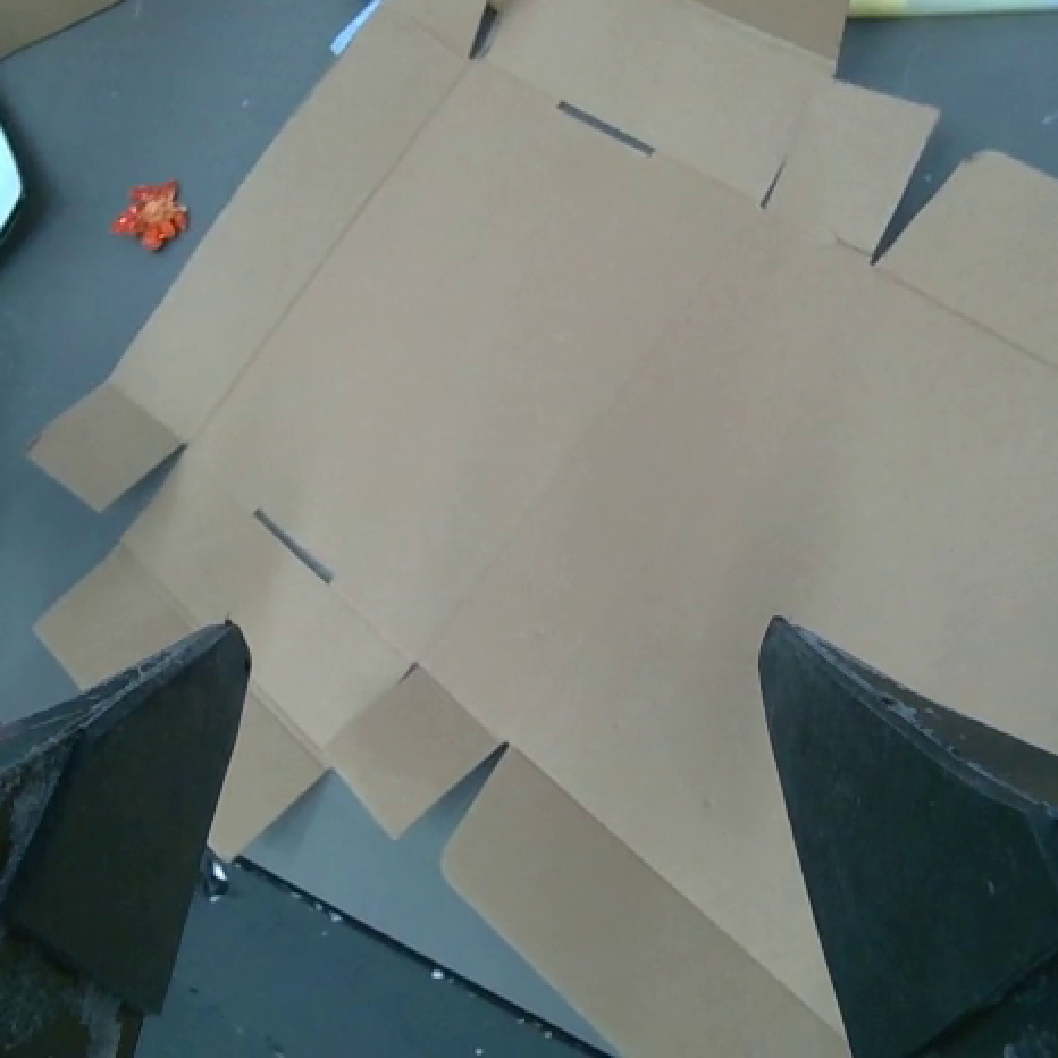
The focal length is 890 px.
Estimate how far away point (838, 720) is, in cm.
11.5
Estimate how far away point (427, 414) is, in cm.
43.0
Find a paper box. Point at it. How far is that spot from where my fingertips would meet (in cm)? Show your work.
Where the fingertips would meet: pixel (502, 641), depth ≈ 14.9 cm
Paper box: pixel (707, 423), depth ≈ 38.5 cm
Forward = object depth - fingertip depth = 38.5 - 14.9 = 23.6 cm
Right of the fingertips ≈ 8.3 cm
Down from the fingertips ≈ -6.2 cm
Straight-line distance = √(forward² + right² + down²) = √(23.6² + 8.3² + (-6.2)²) = 25.8 cm
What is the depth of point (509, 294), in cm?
42.9
